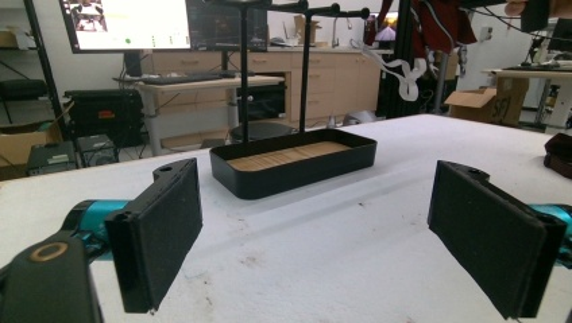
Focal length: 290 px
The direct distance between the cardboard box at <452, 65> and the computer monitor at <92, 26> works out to 144 inches.
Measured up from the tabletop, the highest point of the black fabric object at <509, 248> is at 4 inches.
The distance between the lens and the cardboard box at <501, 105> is 83 inches.
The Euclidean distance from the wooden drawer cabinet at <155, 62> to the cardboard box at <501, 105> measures 103 inches.
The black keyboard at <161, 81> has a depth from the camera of 55 inches.
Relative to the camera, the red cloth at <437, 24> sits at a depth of 11 inches.
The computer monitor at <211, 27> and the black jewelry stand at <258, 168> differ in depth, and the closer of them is the black jewelry stand.
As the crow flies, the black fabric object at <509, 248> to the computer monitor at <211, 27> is 78 inches.
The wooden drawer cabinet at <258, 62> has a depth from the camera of 107 inches.
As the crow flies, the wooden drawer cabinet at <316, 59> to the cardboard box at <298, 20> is 20 inches.
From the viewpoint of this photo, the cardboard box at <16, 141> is 72 inches away.
